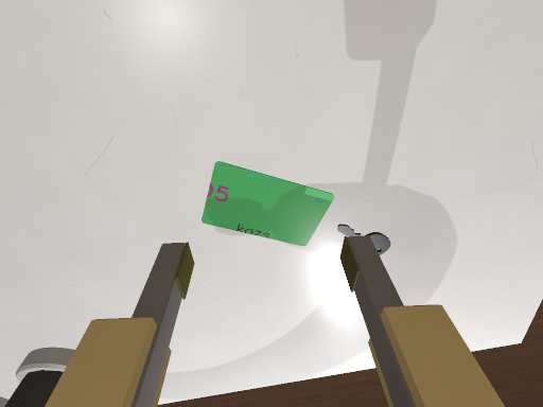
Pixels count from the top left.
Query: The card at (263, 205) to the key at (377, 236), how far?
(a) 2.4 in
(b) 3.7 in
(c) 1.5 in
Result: b
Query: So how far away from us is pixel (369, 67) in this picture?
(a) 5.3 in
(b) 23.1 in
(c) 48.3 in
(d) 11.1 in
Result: a
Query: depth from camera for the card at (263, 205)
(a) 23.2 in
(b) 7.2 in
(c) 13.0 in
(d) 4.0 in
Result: b
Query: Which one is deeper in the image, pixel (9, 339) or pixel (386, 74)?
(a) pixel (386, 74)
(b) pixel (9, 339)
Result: b
